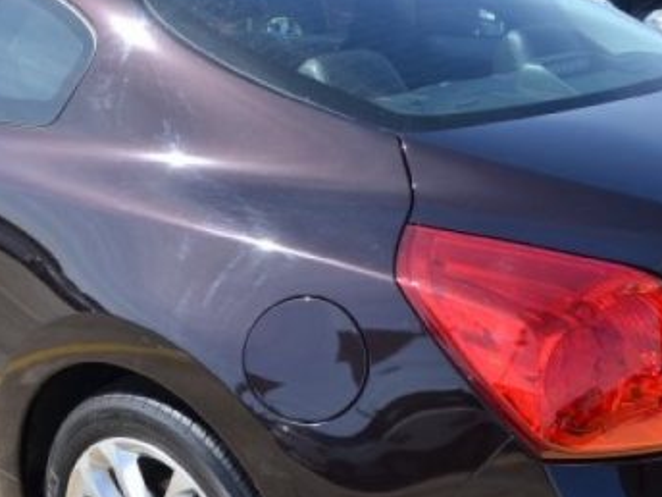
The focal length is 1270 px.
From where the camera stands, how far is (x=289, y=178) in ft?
7.38

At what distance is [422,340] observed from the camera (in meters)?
2.00

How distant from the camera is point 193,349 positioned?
7.26ft

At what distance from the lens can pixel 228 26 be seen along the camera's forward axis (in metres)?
2.64

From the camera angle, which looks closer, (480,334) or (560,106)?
(480,334)

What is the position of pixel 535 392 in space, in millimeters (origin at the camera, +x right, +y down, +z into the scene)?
(310, 218, 1934)

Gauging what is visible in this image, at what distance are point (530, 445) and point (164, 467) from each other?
2.72 feet

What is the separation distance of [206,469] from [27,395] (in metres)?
0.57

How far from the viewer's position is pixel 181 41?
258 centimetres

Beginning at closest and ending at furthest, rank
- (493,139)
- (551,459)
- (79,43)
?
(551,459) → (493,139) → (79,43)

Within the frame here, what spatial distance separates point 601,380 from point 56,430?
51.2 inches

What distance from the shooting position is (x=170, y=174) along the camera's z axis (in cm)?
241

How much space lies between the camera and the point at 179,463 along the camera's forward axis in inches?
91.6

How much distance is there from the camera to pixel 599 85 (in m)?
2.73

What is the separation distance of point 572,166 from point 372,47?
0.67m

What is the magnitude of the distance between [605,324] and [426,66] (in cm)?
90

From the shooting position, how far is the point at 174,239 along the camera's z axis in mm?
2324

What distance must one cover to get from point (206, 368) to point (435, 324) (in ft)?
1.43

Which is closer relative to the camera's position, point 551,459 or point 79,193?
point 551,459

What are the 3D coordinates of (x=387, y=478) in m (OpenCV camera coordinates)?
(0.09, 0.37, 2.02)

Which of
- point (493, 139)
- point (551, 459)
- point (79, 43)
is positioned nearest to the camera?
point (551, 459)

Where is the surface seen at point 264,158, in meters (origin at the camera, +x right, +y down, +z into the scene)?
(-0.12, -0.16, 2.31)

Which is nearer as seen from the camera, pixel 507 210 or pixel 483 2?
pixel 507 210
